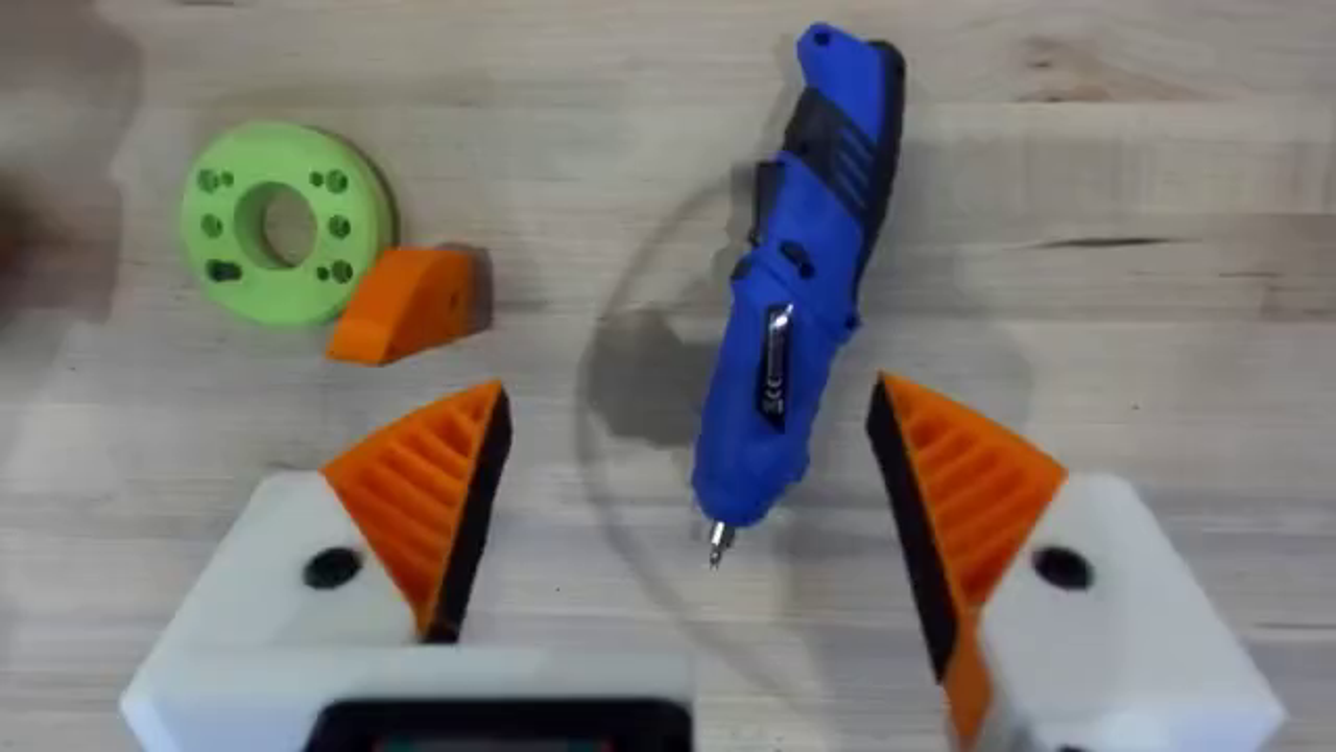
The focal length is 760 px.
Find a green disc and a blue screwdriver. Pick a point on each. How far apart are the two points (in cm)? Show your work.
Green disc: pixel (282, 220), depth ≈ 34.9 cm
Blue screwdriver: pixel (794, 366), depth ≈ 30.4 cm
Offset in the image plane ≈ 23.7 cm
Depth offset = 34.9 − 30.4 = 4.5 cm
Distance = √(offset in the image plane² + depth offset²) = √(23.7² + 4.5²) = 24.1 cm
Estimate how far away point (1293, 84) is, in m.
0.32
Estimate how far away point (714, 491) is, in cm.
31.5
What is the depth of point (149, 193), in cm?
35.3
